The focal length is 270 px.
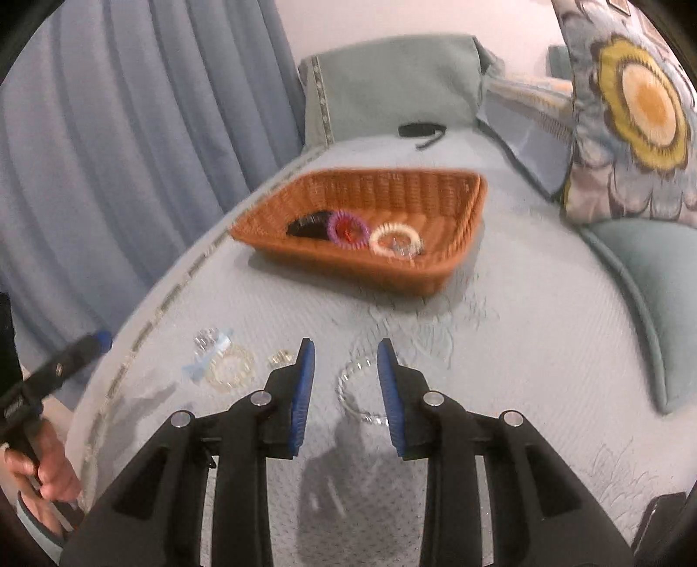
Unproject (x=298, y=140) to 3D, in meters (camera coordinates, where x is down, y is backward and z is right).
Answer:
(-0.657, -1.101, -0.228)

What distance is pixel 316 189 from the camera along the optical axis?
16.44 inches

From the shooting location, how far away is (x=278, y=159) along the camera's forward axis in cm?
96.0

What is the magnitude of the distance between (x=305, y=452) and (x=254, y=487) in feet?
0.46

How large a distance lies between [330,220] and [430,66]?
97.8 centimetres

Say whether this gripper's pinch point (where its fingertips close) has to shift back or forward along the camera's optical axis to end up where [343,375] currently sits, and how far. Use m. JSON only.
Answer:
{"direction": "forward", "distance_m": 0.075}

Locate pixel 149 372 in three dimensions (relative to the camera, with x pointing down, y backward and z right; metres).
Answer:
(0.110, -0.252, -0.246)

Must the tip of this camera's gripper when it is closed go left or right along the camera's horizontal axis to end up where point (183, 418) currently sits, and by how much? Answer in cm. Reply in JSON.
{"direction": "left", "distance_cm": 4.9}

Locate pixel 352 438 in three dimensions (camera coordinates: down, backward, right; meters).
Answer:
(0.107, -0.164, 0.003)

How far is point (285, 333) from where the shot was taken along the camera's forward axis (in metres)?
0.25

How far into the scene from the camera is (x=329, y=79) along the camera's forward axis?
35.66 inches

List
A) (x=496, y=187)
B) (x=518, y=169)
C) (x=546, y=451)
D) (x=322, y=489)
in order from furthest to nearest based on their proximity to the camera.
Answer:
1. (x=518, y=169)
2. (x=496, y=187)
3. (x=322, y=489)
4. (x=546, y=451)

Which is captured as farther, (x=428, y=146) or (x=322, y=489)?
(x=428, y=146)

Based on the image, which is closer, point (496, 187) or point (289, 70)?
point (496, 187)

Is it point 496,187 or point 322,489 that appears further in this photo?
point 496,187

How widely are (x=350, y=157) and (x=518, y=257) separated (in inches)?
23.83

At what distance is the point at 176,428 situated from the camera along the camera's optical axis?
0.06m

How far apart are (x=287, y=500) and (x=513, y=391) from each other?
17.7cm

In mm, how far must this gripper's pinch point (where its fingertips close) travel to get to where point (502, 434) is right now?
83

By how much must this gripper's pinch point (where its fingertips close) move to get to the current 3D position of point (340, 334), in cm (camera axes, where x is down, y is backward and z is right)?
(0.9, -10.7, -0.8)

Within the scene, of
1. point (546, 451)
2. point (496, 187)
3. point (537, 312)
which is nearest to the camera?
point (546, 451)

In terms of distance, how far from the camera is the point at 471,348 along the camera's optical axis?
19.4 centimetres

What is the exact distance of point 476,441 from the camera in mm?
61

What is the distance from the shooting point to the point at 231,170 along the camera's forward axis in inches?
28.94

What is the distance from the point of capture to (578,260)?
237mm

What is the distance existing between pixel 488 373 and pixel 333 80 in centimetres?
119.2

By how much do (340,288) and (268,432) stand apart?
22.1 centimetres
